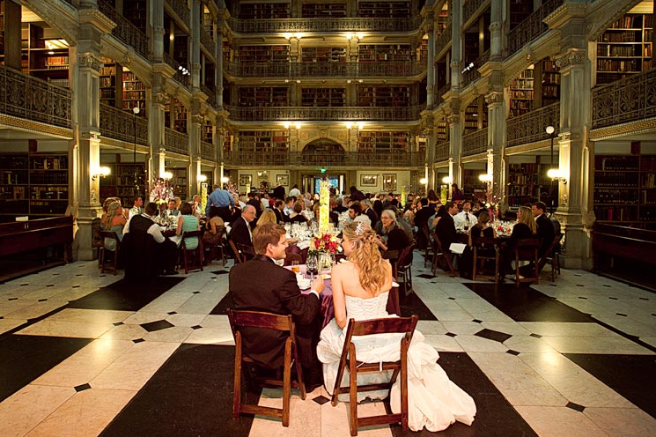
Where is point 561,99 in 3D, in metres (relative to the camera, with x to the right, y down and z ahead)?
(4.91, -2.54, 9.07)

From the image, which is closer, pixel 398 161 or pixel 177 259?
pixel 177 259

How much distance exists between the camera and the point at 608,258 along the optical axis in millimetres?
8641

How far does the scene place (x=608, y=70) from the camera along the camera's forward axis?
10012mm

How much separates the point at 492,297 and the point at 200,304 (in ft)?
13.9

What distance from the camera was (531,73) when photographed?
1348 centimetres

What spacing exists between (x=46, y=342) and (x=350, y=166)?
787 inches

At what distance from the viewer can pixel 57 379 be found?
134 inches

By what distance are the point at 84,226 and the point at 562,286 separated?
9120 millimetres

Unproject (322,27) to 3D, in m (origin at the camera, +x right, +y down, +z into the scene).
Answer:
(-0.32, -10.68, 22.88)

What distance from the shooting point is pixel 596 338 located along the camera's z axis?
478cm

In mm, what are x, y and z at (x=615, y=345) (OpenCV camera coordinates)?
(2948, 1304, 4575)

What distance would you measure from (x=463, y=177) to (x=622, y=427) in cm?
1571

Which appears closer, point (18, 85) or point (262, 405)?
point (262, 405)

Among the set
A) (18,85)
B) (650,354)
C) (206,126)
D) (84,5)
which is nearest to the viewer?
(650,354)

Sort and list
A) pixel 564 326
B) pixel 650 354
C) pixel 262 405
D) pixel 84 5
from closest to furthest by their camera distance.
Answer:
pixel 262 405
pixel 650 354
pixel 564 326
pixel 84 5

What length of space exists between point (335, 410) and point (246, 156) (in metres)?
21.2

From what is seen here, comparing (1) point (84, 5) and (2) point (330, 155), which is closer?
(1) point (84, 5)

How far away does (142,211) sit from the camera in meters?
8.47

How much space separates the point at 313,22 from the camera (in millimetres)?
22873

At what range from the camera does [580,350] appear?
4.44 meters

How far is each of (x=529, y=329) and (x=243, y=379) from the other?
3.47 m

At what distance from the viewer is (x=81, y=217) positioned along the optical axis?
847cm
